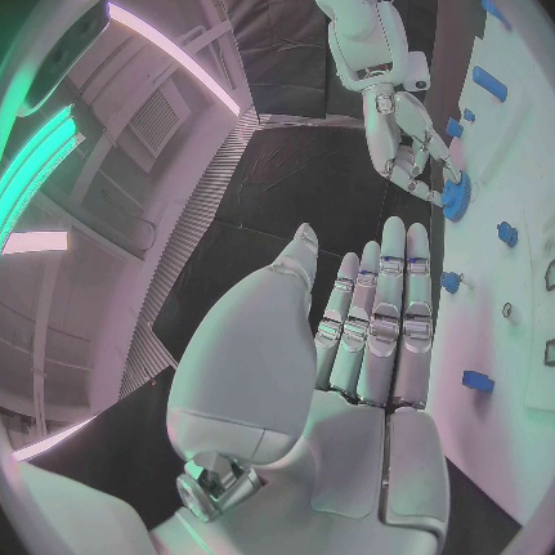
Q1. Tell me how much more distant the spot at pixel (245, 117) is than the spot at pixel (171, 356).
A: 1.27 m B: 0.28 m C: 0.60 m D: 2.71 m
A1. C

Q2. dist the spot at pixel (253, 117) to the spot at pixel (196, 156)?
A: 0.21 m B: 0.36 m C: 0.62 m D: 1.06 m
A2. C

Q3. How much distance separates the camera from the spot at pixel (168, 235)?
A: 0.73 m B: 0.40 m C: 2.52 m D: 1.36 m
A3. D

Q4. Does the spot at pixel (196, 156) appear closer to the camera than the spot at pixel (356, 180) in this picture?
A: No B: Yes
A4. A

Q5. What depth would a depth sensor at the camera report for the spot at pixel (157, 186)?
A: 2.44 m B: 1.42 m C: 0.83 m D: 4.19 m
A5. B

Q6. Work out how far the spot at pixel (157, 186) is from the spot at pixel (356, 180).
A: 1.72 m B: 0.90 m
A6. A

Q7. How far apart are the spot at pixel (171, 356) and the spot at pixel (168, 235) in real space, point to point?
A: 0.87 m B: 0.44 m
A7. A

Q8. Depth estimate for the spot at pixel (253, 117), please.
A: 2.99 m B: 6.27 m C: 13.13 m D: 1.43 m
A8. D

